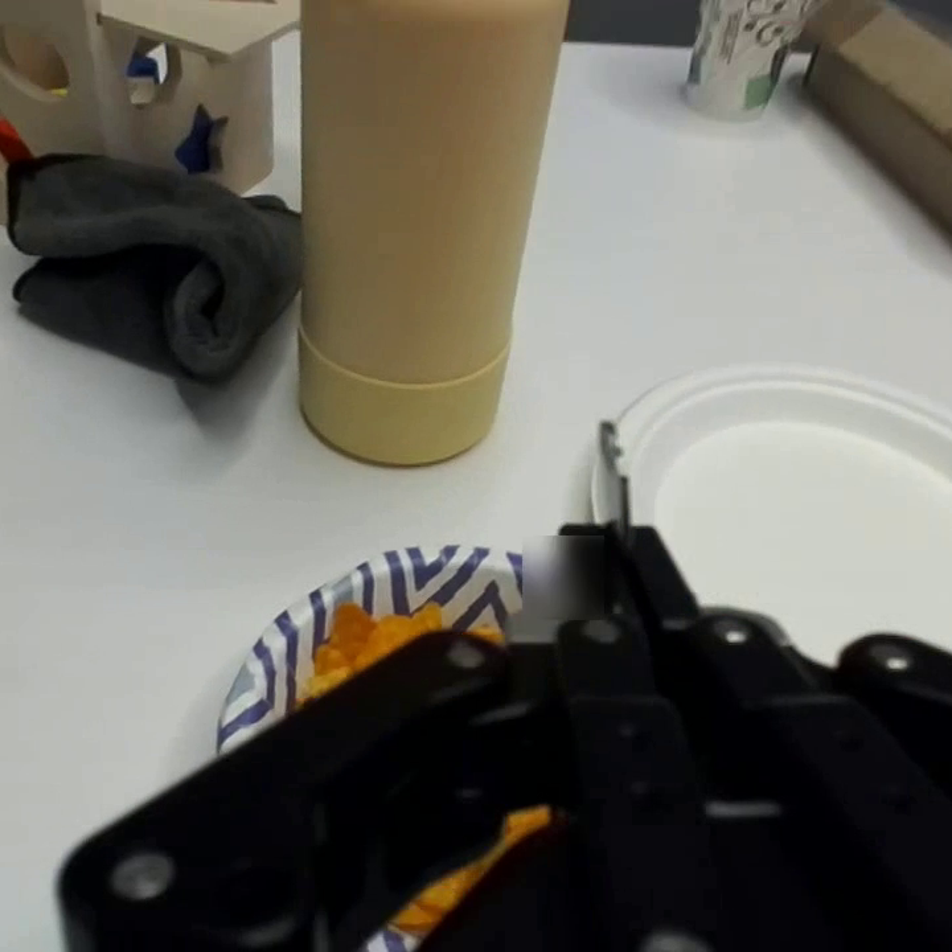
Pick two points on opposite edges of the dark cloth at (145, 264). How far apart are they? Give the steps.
True size ≈ 8.9 cm
Endpoints: (123, 358), (168, 171)
Size in the image = √((168 - 123)² + (358 - 171)²) = 192 px
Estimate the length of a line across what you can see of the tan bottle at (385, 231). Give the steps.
True size ≈ 8.3 cm
Endpoints: (305, 231), (525, 232)
Size in the image = √((525 - 305)² + (232 - 231)²) = 220 px
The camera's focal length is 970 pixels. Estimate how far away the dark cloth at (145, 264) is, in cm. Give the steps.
Depth = focal length × true size / size in the image = 970 × 8.9 / 192 = 45.0 cm
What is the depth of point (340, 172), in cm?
33.8
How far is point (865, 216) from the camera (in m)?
0.639
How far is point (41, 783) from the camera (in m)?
0.314
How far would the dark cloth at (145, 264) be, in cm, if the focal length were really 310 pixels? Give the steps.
Depth = focal length × true size / size in the image = 310 × 8.9 / 192 = 14.4 cm
